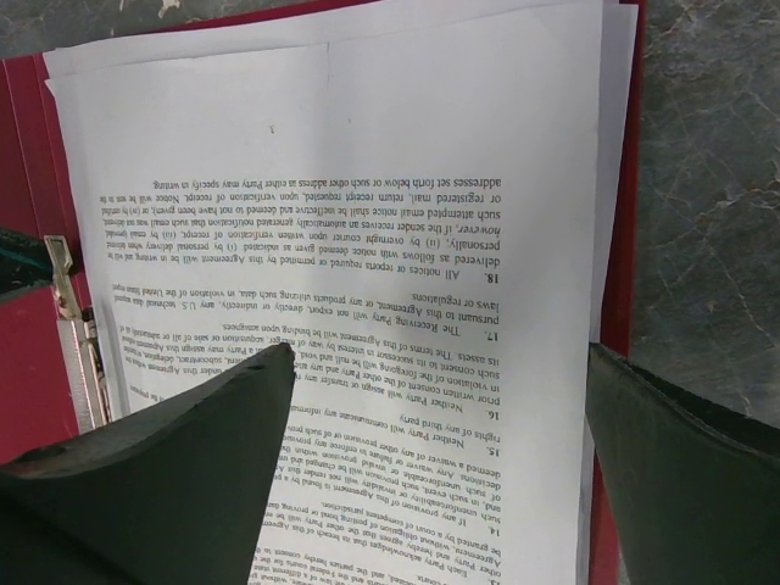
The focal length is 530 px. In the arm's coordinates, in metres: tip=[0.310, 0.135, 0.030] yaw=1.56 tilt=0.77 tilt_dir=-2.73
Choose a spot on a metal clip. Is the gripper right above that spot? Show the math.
Metal clip: at (78, 329)
Going straight down, the gripper lands at: (458, 338)
Error right in the picture: about -0.175 m
Error up in the picture: about -0.012 m
Picture right, in the arm's axes = (cos(yaw), sin(yaw)) = (cos(1.56), sin(1.56)) = (0.011, 1.000)
Picture up, in the arm's axes = (-sin(yaw), cos(yaw)) = (-1.000, 0.011)
Move = error right * picture right + error up * picture up = -0.175 * (0.011, 1.000) + (-0.012) * (-1.000, 0.011) = (0.010, -0.175) m
Target = tip + move = (0.310, 0.135) + (0.010, -0.175) = (0.320, -0.040) m
Length of the move = sqrt(0.010^2 + (-0.175)^2) = 0.175 m
Lined up (within 0.02 m)? 0.175 >= 0.02, so no
